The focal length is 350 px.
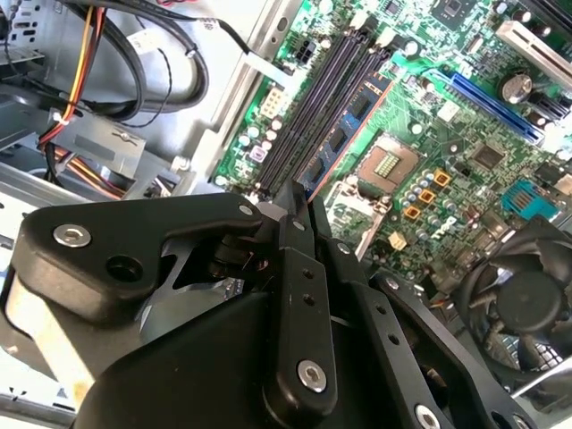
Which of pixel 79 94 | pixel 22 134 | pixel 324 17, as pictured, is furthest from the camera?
pixel 22 134

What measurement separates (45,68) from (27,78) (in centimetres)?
4.1

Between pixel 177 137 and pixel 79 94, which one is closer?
pixel 79 94

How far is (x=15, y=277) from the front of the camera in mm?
67

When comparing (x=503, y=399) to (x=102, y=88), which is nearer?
(x=503, y=399)

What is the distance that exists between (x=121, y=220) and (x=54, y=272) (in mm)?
19

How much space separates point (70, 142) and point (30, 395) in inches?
6.09

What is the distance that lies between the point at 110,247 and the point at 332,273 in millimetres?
64

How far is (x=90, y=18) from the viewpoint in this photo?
0.208 metres

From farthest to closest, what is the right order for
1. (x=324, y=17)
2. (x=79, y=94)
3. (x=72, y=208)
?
(x=324, y=17) > (x=79, y=94) > (x=72, y=208)

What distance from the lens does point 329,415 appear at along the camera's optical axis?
63mm

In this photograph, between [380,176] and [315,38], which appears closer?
[315,38]

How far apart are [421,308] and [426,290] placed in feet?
0.840

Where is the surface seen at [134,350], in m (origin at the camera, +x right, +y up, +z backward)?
(-0.026, -0.024, -0.061)

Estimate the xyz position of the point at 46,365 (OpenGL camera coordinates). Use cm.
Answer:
(-5.1, -3.2, -7.4)

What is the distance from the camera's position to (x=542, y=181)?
28.2 centimetres

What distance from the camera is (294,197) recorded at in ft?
0.460

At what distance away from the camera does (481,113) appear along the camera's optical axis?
10.49 inches

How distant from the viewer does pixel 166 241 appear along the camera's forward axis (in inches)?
3.26

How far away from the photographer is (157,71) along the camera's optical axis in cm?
26.5

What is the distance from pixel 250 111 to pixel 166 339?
0.225 meters

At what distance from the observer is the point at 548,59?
235 millimetres

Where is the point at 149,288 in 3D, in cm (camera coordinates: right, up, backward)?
(-2.6, -1.4, -6.7)
